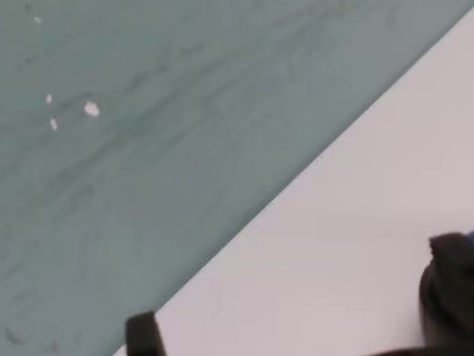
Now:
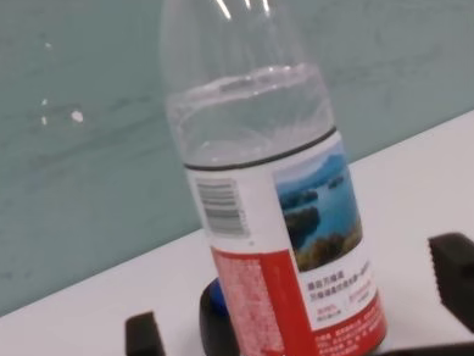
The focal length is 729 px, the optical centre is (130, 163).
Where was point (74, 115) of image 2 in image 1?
[88, 108]
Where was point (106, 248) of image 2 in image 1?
[157, 273]
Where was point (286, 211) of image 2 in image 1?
out of view
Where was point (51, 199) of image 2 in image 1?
[83, 228]
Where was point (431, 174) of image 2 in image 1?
out of view
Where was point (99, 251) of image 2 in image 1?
[150, 280]
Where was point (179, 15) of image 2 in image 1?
out of view
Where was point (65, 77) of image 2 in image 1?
[66, 60]
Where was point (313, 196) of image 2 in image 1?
out of view
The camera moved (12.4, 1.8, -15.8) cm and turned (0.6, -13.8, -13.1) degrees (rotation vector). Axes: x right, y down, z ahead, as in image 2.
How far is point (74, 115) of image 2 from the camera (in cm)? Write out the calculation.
Same point in image 1: (88, 108)
Lens distortion: small
Corrected for the turn = (88, 108) rotated by (-0.6, 13.8, 13.1) degrees = (277, 127)
Parallax in x = 277 - 74 = 203 px
Pixels from centre = 277 - 130 = 147 px
Depth = (focal length * move right - pixels from centre * move ahead) / parallax = (729 * 12.4 - 147 * (-15.8)) / 203 = (9039.6 - (-2322.6)) / 203 = 11362.2 / 203 = 56.0 cm
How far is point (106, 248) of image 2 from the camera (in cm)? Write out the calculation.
Same point in image 1: (157, 273)
Lens distortion: small
Corrected for the turn = (157, 273) rotated by (-0.6, 13.8, 13.1) degrees = (308, 309)
Parallax in x = 308 - 106 = 202 px
Pixels from centre = 308 - 130 = 178 px
Depth = (focal length * move right - pixels from centre * move ahead) / parallax = (729 * 12.4 - 178 * (-15.8)) / 202 = (9039.6 - (-2812.4)) / 202 = 11852 / 202 = 58.7 cm
